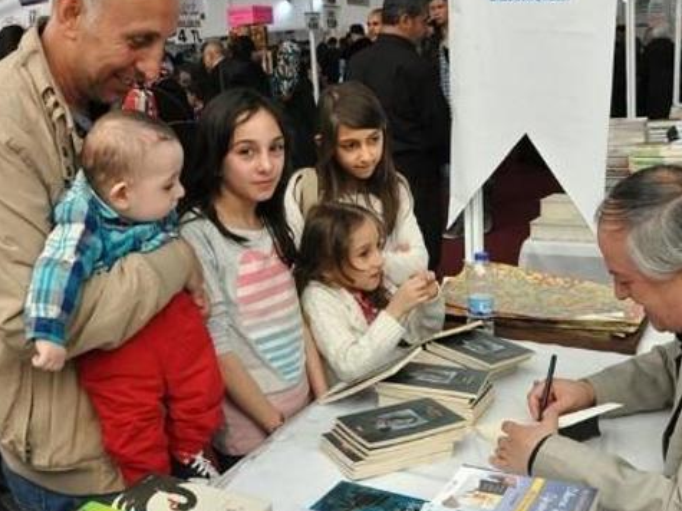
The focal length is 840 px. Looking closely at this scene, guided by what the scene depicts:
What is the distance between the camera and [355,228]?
2.02 meters

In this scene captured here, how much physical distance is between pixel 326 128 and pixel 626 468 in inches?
55.6

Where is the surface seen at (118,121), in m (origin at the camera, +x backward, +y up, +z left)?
(-1.44, 0.23, 0.38)

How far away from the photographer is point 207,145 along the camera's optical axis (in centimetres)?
193

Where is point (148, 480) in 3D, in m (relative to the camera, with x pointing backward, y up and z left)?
(-1.28, -0.34, 0.29)

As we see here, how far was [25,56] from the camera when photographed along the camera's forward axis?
137 centimetres

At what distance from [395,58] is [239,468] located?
299cm

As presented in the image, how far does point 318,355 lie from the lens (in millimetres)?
2078

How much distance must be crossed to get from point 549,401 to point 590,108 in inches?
37.6

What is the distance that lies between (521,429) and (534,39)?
124 centimetres

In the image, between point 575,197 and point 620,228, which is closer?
point 620,228

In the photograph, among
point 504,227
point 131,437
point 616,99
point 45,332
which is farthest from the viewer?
point 616,99

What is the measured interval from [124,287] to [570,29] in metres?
1.47

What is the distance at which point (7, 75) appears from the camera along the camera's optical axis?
1.35 m

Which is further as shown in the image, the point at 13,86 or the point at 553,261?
the point at 553,261

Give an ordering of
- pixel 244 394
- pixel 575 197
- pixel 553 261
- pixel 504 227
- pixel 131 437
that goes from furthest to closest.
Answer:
pixel 504 227
pixel 553 261
pixel 575 197
pixel 244 394
pixel 131 437

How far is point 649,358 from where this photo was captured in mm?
1788

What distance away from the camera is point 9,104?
131cm

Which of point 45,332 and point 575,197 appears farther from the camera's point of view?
point 575,197

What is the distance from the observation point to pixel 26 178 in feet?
4.29

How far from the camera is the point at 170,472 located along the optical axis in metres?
1.69

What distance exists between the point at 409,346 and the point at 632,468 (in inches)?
30.1

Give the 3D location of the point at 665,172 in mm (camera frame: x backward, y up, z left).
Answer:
(-1423, 140, -551)
